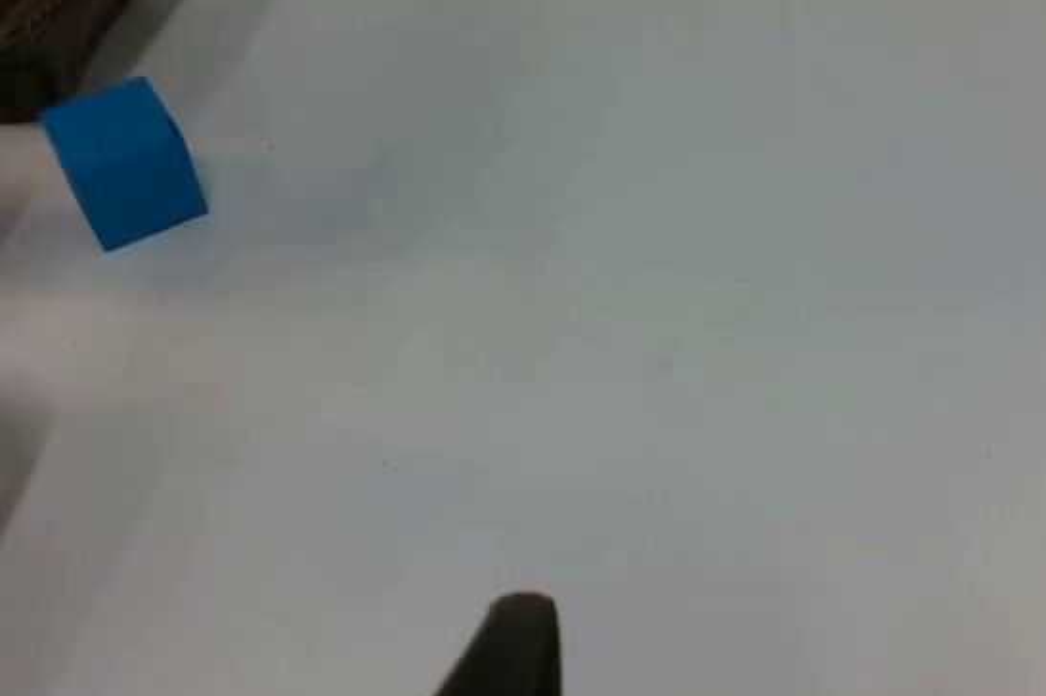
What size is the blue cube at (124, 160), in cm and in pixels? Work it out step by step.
True span: about 6.7 cm
Edge pixels: (97, 92), (154, 234)
Span in pixels = sqrt((154 - 97)^2 + (234 - 92)^2) = 153 px
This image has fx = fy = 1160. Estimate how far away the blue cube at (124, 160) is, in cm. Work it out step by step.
Depth = focal length * true span / span in pixels = 1160 * 6.7 / 153 = 50.8 cm
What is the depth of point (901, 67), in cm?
62.5
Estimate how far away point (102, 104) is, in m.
0.526
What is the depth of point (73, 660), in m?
0.406
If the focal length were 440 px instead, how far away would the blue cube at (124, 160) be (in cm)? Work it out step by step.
Depth = focal length * true span / span in pixels = 440 * 6.7 / 153 = 19.3 cm
